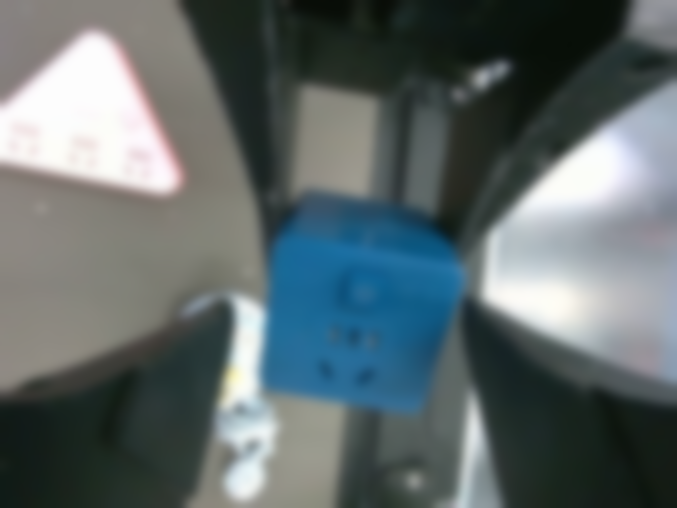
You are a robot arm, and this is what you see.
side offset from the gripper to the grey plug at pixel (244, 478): 10cm to the left.
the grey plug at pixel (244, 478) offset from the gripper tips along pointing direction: 1cm.
